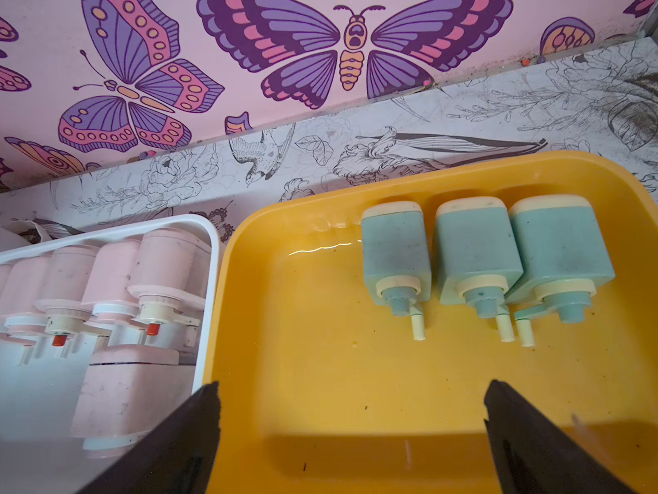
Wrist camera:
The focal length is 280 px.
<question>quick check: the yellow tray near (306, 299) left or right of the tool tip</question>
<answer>left</answer>
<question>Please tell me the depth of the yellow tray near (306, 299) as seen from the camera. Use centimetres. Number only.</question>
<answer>30.6</answer>
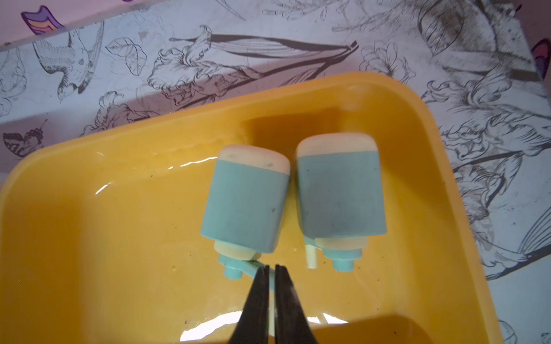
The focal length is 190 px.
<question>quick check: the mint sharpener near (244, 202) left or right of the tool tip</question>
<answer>left</answer>
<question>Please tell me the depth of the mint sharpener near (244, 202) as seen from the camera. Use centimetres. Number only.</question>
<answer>12.8</answer>
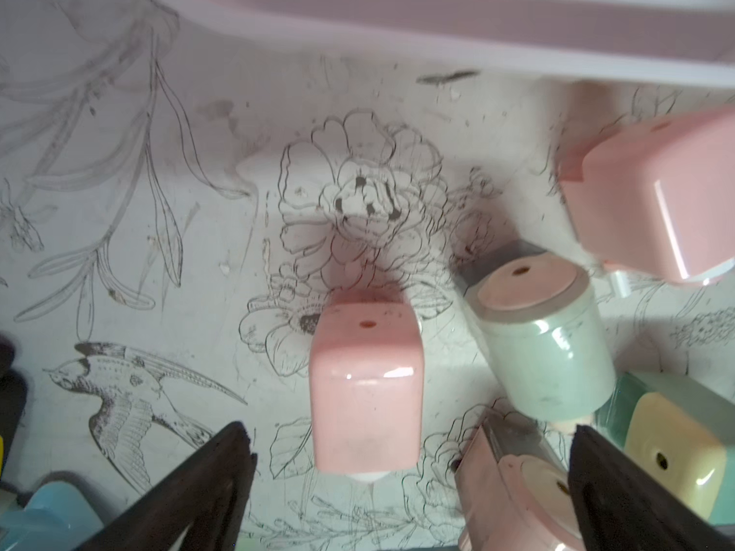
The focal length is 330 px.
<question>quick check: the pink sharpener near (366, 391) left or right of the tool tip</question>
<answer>left</answer>
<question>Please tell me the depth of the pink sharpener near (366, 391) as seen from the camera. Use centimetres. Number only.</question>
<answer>14.8</answer>
